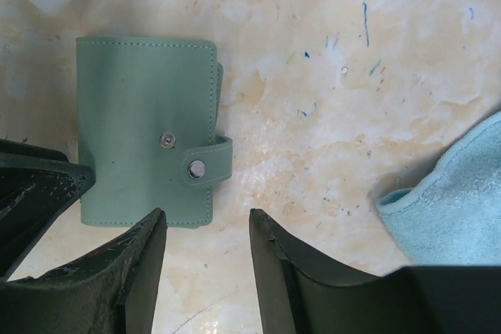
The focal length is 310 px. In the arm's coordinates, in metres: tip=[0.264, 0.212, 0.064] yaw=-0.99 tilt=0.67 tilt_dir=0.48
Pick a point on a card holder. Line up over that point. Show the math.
Card holder: pixel (155, 152)
Where the gripper would land: (205, 196)
Gap right in the image ≈ -0.028 m
Gap up in the image ≈ 0.026 m
Image right, in the arm's axes = (cos(yaw), sin(yaw)) = (cos(-0.99), sin(-0.99)) = (0.549, -0.836)
Image up, in the arm's axes = (-sin(yaw), cos(yaw)) = (0.836, 0.549)
Move = gap right × image right + gap up × image up = -0.028 × (0.549, -0.836) + 0.026 × (0.836, 0.549) = (0.006, 0.038) m
New position = tip + move = (0.264, 0.212) + (0.006, 0.038) = (0.270, 0.250) m
Distance to move = √(0.006² + 0.038²) = 0.038 m
Lined up before the move (within 0.02 m)? 0.038 ≥ 0.02, so no
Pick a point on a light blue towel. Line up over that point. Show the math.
Light blue towel: pixel (450, 217)
Where the gripper would land: (205, 196)
Gap right in the image ≈ 0.152 m
Gap up in the image ≈ -0.015 m
Image right, in the arm's axes = (cos(yaw), sin(yaw)) = (cos(-0.99), sin(-0.99)) = (0.549, -0.836)
Image up, in the arm's axes = (-sin(yaw), cos(yaw)) = (0.836, 0.549)
Move = gap right × image right + gap up × image up = 0.152 × (0.549, -0.836) + (-0.015) × (0.836, 0.549) = (0.071, -0.135) m
New position = tip + move = (0.264, 0.212) + (0.071, -0.135) = (0.335, 0.077) m
Distance to move = √(0.071² + (-0.135)²) = 0.153 m
Lined up before the move (within 0.02 m)? 0.153 ≥ 0.02, so no
